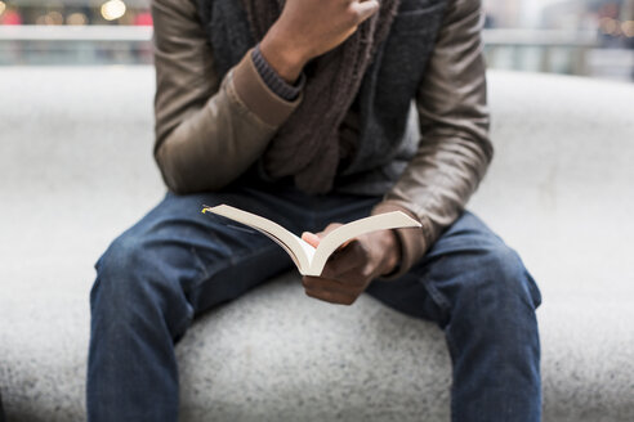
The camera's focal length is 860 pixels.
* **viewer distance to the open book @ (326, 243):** 97.3 centimetres.
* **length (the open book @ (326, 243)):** 24.5 centimetres.
